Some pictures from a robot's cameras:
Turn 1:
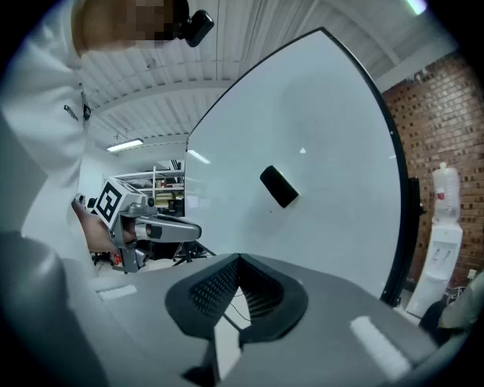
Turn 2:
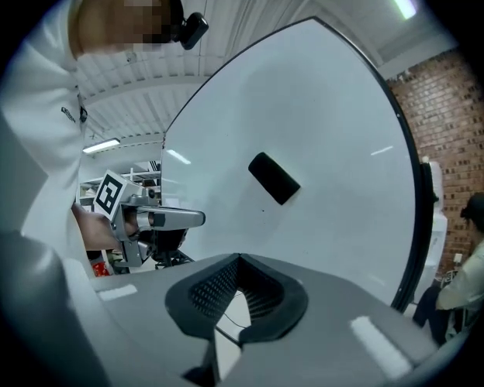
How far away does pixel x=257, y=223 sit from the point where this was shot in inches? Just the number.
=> 11.1
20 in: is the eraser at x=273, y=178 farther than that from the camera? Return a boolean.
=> False
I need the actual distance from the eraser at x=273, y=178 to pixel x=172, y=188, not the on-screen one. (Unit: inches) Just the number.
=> 23.8
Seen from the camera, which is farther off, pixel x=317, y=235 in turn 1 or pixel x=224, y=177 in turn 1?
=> pixel x=224, y=177 in turn 1
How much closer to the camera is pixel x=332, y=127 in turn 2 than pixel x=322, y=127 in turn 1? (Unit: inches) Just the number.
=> 2.0
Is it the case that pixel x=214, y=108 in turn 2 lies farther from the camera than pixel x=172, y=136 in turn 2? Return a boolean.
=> False
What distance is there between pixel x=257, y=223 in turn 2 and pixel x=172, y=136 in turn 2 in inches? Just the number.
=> 31.8
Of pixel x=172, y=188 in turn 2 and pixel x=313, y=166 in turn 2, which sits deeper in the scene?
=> pixel x=172, y=188 in turn 2
